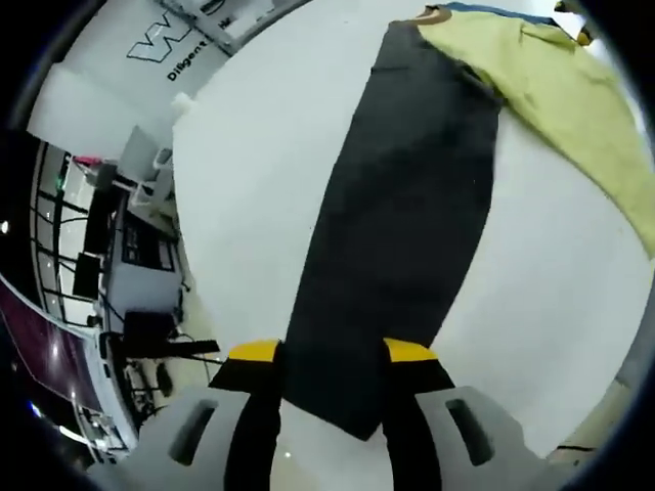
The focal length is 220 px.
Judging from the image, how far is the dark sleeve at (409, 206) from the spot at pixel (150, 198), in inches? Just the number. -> 85.0
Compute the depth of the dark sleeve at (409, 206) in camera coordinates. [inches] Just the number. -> 5.3
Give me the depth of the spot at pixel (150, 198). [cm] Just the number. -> 142.6
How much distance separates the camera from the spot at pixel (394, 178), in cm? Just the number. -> 14.3
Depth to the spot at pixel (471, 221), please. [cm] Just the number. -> 11.5
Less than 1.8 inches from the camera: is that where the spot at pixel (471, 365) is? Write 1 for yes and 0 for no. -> 0
